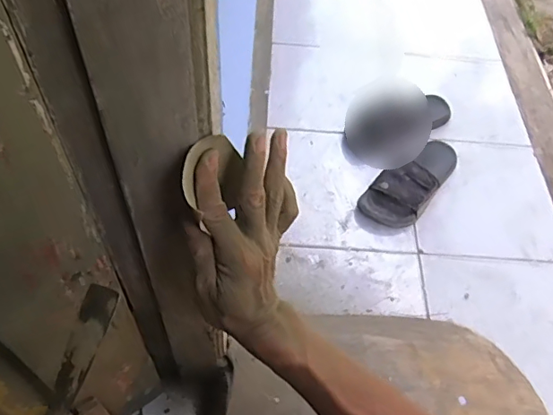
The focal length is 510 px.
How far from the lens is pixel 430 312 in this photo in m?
0.866

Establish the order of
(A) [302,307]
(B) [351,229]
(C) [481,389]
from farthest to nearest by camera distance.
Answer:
(B) [351,229] > (A) [302,307] > (C) [481,389]

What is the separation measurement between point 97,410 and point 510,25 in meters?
1.288

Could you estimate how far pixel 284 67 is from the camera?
1.187 metres

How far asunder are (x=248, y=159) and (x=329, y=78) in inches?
35.48

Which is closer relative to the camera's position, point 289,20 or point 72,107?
point 72,107

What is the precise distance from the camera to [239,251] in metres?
0.374

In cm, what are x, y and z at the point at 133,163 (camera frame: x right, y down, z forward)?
(-10.1, -3.1, 35.5)

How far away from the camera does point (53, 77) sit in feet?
1.013

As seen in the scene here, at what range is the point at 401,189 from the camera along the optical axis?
36.96 inches

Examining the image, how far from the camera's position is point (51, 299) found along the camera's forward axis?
0.416 m

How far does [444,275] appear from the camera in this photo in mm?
901

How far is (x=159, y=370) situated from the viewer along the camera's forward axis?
0.716 meters

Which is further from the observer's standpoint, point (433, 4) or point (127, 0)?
point (433, 4)

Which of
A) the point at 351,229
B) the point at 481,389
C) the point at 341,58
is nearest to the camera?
the point at 481,389

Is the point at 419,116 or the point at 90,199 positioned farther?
the point at 419,116

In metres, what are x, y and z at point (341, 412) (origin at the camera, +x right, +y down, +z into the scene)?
(0.051, 0.164, 0.403)

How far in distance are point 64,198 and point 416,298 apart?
67.7 centimetres

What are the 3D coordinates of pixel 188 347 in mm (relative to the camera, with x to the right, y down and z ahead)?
(-113, 180, 648)

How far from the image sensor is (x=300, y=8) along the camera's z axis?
1.319 metres

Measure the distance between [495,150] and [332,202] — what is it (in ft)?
1.230

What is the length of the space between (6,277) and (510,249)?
2.770 ft

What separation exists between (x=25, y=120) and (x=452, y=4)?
1.303m
